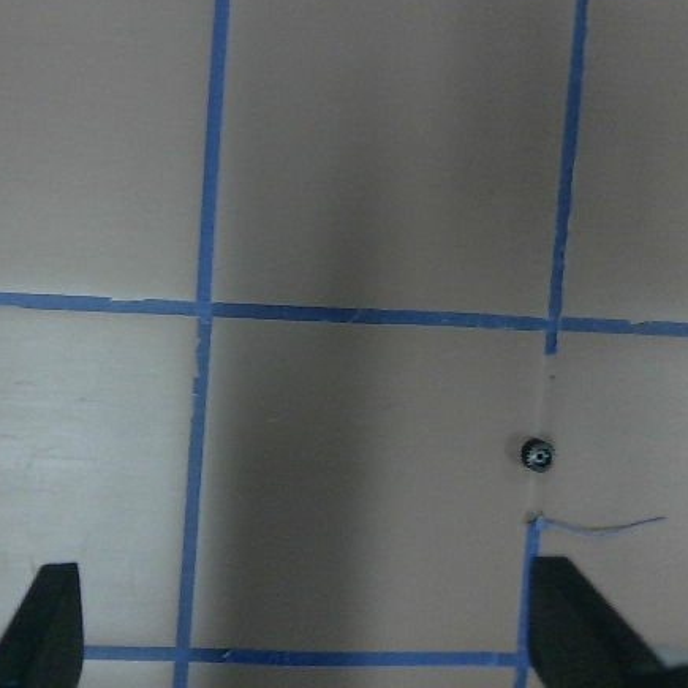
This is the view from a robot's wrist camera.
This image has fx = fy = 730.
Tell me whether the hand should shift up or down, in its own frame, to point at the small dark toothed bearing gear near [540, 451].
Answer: down
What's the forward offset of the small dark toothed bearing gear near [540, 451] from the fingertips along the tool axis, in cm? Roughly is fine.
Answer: 34
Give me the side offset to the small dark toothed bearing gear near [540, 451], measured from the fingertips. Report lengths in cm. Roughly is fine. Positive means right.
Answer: 19
